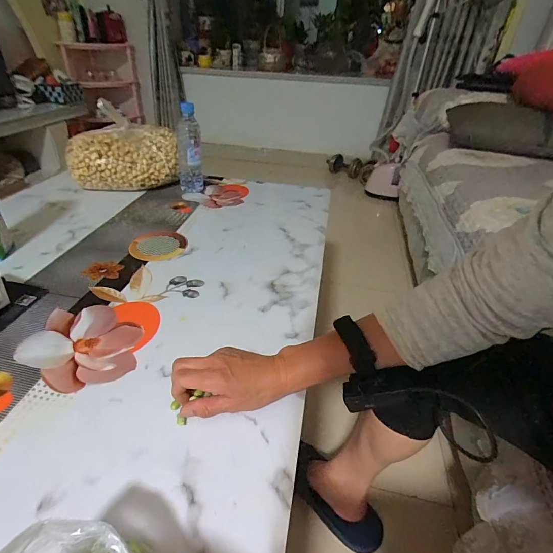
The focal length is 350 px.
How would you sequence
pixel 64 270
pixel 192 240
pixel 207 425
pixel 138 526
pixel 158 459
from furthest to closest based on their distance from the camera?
pixel 192 240 > pixel 64 270 > pixel 207 425 > pixel 158 459 > pixel 138 526

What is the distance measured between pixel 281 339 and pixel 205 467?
8.40 inches

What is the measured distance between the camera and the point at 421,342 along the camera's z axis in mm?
374

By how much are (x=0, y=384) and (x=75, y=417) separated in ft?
0.391

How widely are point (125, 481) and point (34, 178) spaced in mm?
2499

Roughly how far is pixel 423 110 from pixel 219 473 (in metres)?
2.263

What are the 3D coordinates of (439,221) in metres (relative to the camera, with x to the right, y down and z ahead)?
(0.530, -0.173, 1.205)

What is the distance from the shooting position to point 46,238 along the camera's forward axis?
0.713 m

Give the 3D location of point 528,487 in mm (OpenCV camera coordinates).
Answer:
(338, 286, 473)

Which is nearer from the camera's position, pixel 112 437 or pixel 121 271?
pixel 112 437

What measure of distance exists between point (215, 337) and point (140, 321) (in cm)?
11.9

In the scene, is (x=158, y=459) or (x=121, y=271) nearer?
(x=158, y=459)

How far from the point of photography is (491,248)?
34.0cm

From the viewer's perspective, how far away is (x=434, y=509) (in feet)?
2.476

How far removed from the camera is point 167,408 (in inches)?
15.05

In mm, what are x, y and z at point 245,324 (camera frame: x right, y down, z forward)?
(-48, 74, 524)

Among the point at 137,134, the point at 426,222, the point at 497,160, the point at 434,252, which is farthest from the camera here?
the point at 497,160

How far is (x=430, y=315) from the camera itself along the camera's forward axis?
1.212 feet

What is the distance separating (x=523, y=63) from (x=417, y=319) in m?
2.389

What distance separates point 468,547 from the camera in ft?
1.886

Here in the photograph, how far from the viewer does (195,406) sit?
1.197ft

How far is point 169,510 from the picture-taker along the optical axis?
292mm

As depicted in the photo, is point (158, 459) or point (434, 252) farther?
point (434, 252)
